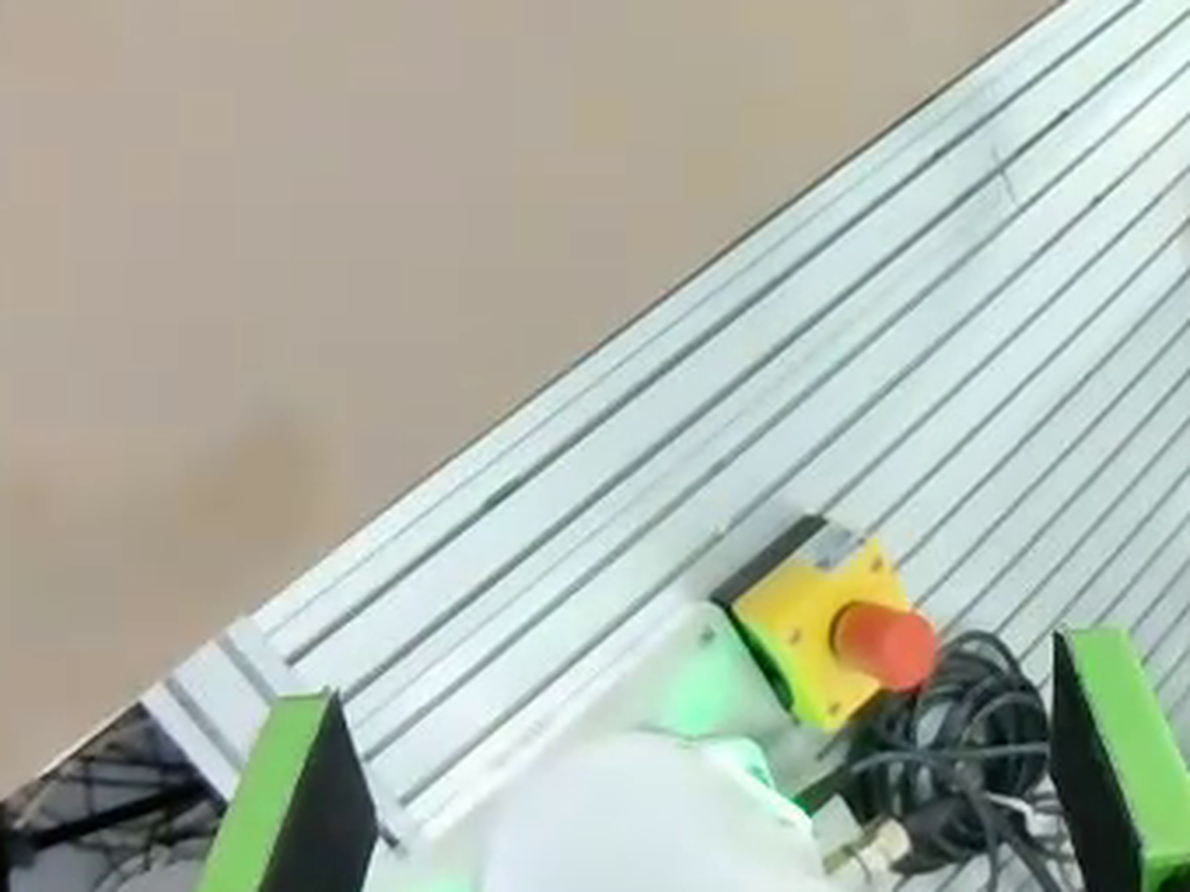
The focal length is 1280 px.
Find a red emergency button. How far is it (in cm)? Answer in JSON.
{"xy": [887, 645], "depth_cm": 57.6}
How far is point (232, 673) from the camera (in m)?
0.514
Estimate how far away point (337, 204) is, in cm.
38.7
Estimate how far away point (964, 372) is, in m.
0.720
